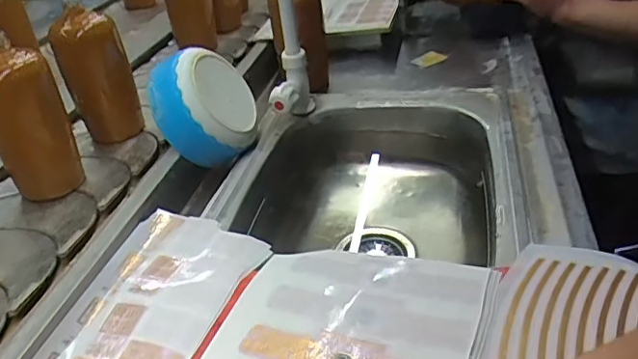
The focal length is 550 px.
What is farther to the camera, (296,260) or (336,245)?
(336,245)

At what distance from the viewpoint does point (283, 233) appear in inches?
35.61

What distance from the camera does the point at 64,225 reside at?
612 mm

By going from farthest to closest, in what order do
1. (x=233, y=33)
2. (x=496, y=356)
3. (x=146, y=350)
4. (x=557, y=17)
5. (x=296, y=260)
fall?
(x=233, y=33), (x=557, y=17), (x=296, y=260), (x=146, y=350), (x=496, y=356)

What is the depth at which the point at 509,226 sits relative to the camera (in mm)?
565

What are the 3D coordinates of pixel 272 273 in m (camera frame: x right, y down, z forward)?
(-0.044, 0.089, 0.521)

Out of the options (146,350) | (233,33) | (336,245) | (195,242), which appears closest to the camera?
(146,350)

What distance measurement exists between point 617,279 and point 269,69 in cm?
76.4

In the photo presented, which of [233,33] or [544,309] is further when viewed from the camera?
[233,33]

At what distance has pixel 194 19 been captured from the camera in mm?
1007

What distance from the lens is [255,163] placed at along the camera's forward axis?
74.6cm

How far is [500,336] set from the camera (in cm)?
44.2

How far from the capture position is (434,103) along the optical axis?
0.843m

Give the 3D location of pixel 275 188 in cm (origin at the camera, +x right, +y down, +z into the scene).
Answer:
(-6.8, 1.4, 84.9)

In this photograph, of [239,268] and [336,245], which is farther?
[336,245]

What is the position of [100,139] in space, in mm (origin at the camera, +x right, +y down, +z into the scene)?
(-306, -56, 770)

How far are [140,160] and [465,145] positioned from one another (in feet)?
1.492

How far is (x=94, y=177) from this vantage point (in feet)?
2.249

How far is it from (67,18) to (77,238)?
294mm

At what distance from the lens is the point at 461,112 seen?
0.795 m

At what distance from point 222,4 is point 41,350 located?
30.70 inches

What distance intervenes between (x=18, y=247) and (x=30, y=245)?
0.013 metres

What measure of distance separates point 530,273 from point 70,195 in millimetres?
519
